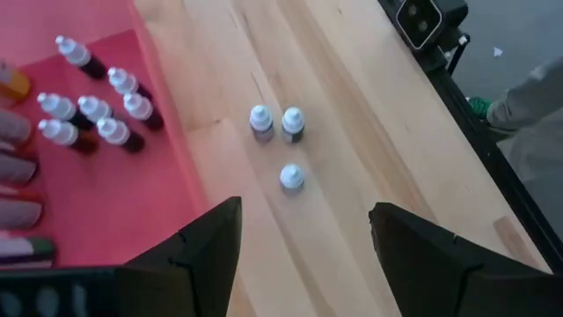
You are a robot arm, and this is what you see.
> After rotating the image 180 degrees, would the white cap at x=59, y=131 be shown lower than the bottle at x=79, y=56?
no
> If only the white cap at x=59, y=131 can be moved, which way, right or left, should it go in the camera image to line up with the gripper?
right
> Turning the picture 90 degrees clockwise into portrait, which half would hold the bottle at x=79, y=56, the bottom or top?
top
